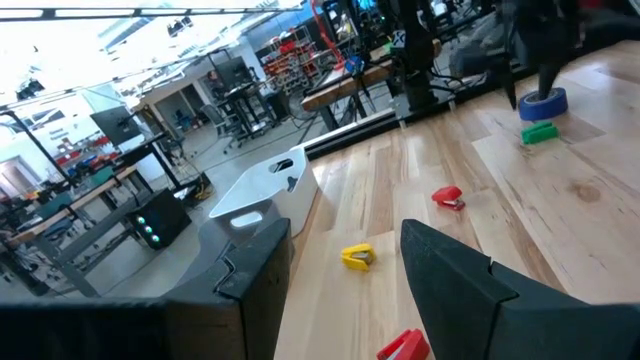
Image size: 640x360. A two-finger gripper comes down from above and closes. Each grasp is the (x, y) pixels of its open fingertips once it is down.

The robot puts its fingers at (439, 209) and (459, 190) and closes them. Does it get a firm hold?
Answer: Yes

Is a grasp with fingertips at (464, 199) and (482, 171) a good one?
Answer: No

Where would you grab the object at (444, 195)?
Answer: [[437, 213], [465, 187]]

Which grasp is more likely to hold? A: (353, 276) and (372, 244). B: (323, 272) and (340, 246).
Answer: A

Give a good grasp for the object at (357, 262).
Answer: [[337, 259], [382, 261]]

